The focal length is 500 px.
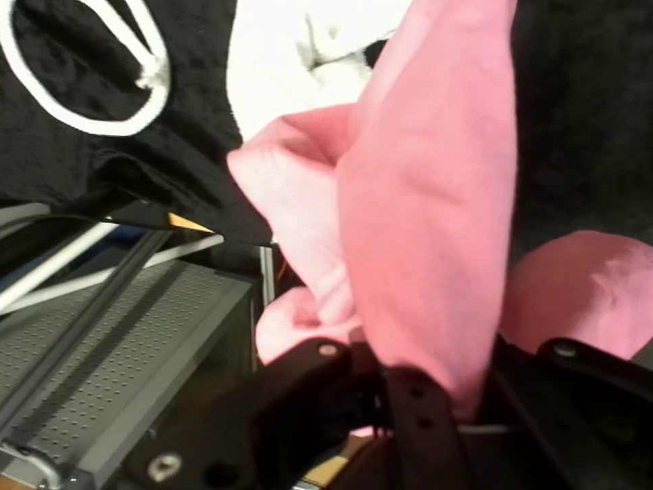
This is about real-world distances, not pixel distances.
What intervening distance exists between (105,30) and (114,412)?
86.5cm

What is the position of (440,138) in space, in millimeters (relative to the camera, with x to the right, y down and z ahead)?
(28, -27, 125)

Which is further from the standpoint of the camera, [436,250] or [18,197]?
[18,197]

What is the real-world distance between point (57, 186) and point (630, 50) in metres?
0.578

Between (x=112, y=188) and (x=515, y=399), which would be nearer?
(x=515, y=399)

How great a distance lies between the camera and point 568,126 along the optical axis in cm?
37.5

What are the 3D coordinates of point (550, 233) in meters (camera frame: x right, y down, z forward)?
(0.187, -0.009, 0.418)

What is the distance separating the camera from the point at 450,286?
4.65 inches

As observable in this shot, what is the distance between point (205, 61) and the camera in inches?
17.40

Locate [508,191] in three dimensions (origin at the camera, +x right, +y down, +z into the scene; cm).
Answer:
(4.6, -1.3, 12.6)

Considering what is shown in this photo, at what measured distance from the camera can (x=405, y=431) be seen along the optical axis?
8.6 cm

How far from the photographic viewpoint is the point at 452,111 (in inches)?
4.96

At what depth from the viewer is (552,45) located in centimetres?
35.2

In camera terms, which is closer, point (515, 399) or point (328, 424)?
point (515, 399)

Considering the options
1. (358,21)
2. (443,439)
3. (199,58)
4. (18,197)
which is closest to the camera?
(443,439)

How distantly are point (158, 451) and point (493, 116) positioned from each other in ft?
0.350

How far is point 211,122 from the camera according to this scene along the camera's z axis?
0.468 meters

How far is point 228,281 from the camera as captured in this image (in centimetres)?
145.7

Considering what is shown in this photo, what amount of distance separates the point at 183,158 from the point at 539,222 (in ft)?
1.098

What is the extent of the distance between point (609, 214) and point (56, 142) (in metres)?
0.551

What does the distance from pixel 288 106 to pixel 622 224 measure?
0.905 ft

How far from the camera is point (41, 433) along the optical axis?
1.029m

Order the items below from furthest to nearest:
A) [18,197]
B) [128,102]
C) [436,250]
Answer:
[18,197], [128,102], [436,250]
